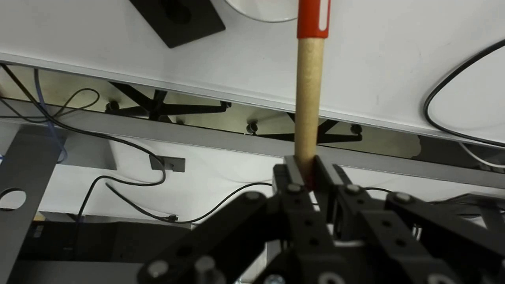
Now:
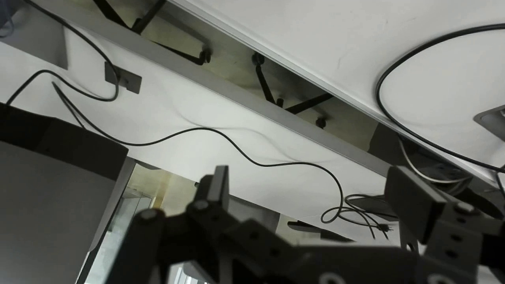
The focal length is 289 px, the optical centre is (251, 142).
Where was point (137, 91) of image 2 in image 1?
[183, 170]
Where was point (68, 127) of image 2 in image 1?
[134, 226]
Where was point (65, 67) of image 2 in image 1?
[115, 168]
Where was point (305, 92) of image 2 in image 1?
hidden
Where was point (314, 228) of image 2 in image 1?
hidden
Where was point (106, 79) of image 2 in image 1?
[153, 168]
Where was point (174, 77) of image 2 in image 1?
[215, 151]
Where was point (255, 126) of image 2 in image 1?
hidden
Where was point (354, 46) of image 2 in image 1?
[389, 82]
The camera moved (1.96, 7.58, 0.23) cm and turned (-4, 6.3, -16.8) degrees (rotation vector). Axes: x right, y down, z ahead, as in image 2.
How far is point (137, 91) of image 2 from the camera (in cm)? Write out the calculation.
Match in image 1: (183, 170)
Lens distortion: small
Without the rotation = (183, 170) rotated by (4, -6.3, 16.8) degrees = (147, 124)
Disparity in y = 124 - 91 = 33 px
Pixels from centre = 124 - 142 = -18 px
Depth = (focal length * move down - pixels from centre * move ahead) / disparity = (289 * 7.58 - (-18) * 0.23) / 33 = (2190.62 - (-4.14)) / 33 = 2194.76 / 33 = 66.5 cm
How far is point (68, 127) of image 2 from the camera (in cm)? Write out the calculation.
Match in image 1: (134, 226)
Lens distortion: small
Without the rotation = (134, 226) rotated by (4, -6.3, 16.8) degrees = (80, 165)
Disparity in y = 165 - 127 = 38 px
Pixels from centre = 165 - 142 = 23 px
Depth = (focal length * move down - pixels from centre * move ahead) / disparity = (289 * 7.58 - 23 * 0.23) / 38 = (2190.62 - 5.29) / 38 = 2185.33 / 38 = 57.5 cm
